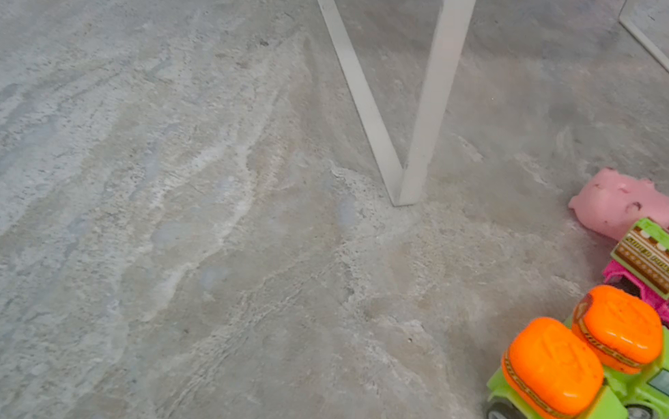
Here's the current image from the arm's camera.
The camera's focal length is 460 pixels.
which is nearer, the spot at pixel [65, 95] or the spot at pixel [351, 363]
A) the spot at pixel [351, 363]
B) the spot at pixel [65, 95]
A) the spot at pixel [351, 363]
how far between the spot at pixel [563, 44] and the spot at pixel [65, 95]
A) 34.2 centimetres
B) 21.7 centimetres
A) 34.2 centimetres
Please tell me the depth of the spot at pixel [530, 188] as seen from the camera.
A) 24.4 centimetres
B) 53.1 centimetres
A) 24.4 centimetres
Compute the depth of the spot at pixel [171, 359] in camera coordinates.
A) 16.5 centimetres
B) 35.3 centimetres
C) 162.7 centimetres
D) 75.8 centimetres
A) 16.5 centimetres
What is the distance between the camera and the spot at pixel [563, 44]?
A) 10.3 centimetres
B) 68.5 centimetres
C) 36.4 centimetres
D) 19.3 centimetres
C) 36.4 centimetres
For this image, determine the depth of the spot at pixel [205, 315].
A) 26.4 centimetres
B) 17.7 centimetres
B) 17.7 centimetres
What's the camera depth reading for the spot at pixel [510, 398]?
A) 26.1 centimetres
B) 14.4 centimetres
B) 14.4 centimetres
